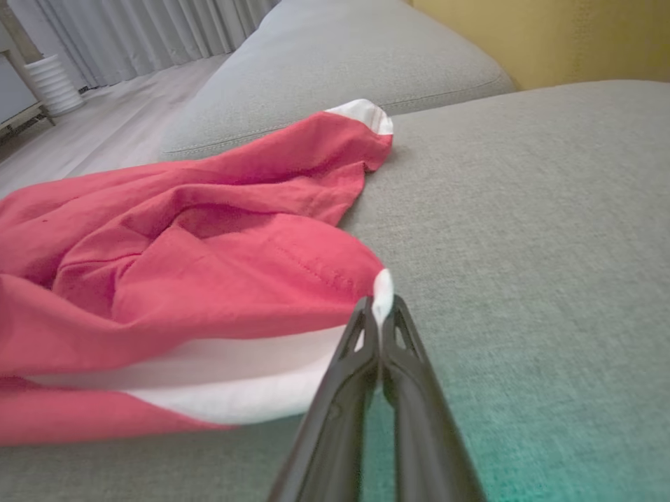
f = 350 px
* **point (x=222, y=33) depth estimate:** 123.1 in
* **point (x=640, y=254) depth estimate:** 5.3 in
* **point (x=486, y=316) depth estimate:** 5.1 in
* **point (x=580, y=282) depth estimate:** 5.2 in
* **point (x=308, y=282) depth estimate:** 5.0 in
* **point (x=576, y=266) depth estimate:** 5.4 in
